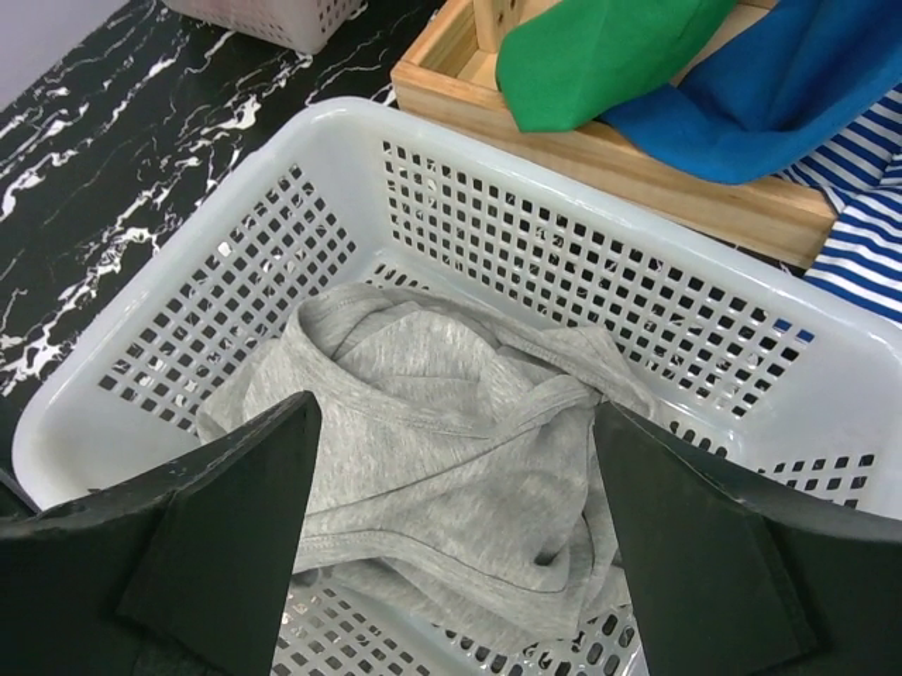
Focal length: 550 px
1. Which side of the image, left or right, is farther from the blue towel located at column 794, row 78?
a) left
b) right
a) left
2. Want the blue towel located at column 794, row 78 closer to the image centre? Push it from which side, right or left?
a) right
b) left
a) right
3. To slide the blue-and-white striped garment located at column 856, row 168 away from the centre of the photo, which side of it should you push on, right or left?
a) left
b) right
a) left
